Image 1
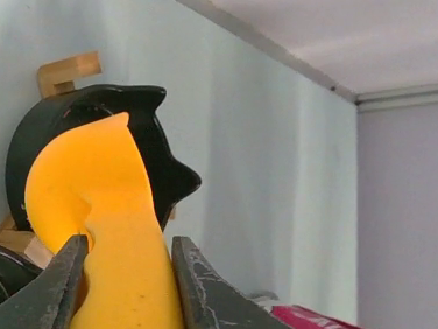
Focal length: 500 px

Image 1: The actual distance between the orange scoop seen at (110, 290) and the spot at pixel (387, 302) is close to 36.2 inches.
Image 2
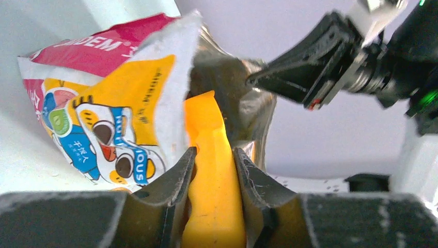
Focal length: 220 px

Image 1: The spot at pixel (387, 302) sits 37.1 inches from the camera.
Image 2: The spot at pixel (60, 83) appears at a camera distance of 9.8 inches.
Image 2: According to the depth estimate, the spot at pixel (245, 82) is 11.1 inches from the camera.
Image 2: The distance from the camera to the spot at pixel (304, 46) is 10.1 inches.
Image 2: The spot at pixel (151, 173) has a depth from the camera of 8.5 inches.
